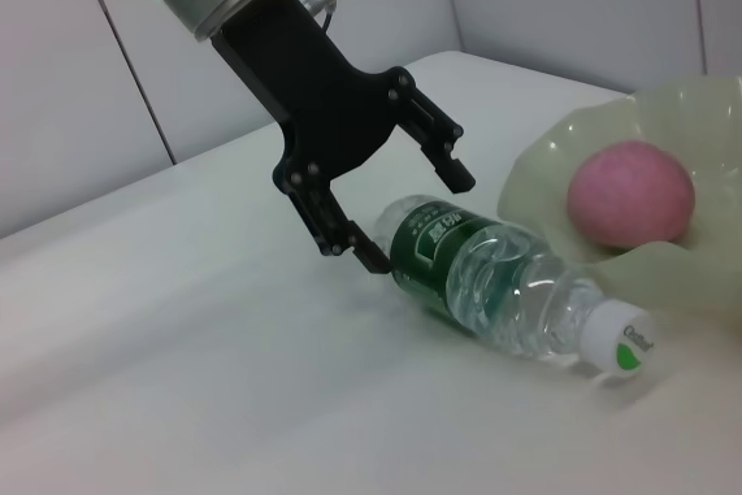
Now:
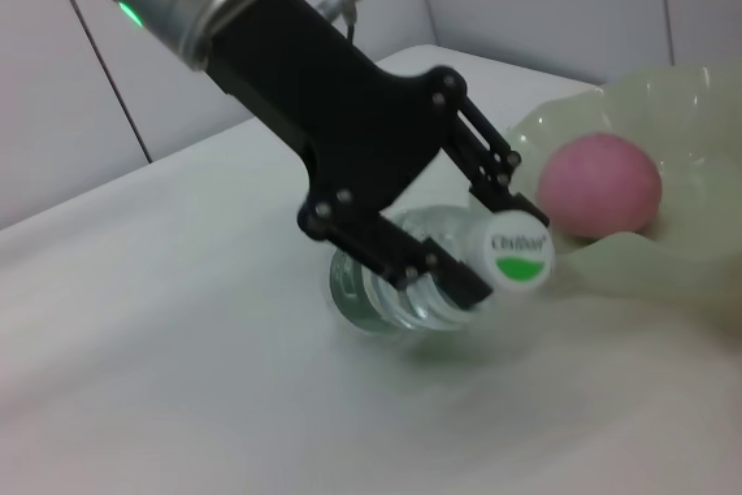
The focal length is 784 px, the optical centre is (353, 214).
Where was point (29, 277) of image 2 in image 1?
[52, 274]
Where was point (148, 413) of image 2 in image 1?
[169, 413]
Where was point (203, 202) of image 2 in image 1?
[226, 203]
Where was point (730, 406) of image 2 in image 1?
out of view
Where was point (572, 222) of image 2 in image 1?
[603, 232]
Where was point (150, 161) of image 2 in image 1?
[173, 163]
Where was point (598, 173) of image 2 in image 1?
[630, 182]
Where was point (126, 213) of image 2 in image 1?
[149, 213]
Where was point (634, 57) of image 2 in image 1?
[666, 67]
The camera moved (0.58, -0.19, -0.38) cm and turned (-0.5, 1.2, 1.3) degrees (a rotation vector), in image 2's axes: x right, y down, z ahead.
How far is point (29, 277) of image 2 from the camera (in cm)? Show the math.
In image 1: (52, 274)
Lens distortion: small
Corrected for the turn = (52, 274) rotated by (0.5, -1.2, -1.3) degrees = (35, 275)
Shift in x = 35 - 29 = 6 px, too small to triangulate
Estimated depth ≈ 67.1 cm
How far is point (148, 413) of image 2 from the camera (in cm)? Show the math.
In image 1: (169, 413)
Lens distortion: small
Corrected for the turn = (169, 413) rotated by (0.5, -1.2, -1.3) degrees = (157, 411)
Shift in x = 157 - 148 = 9 px, too small to triangulate
Estimated depth ≈ 45.6 cm
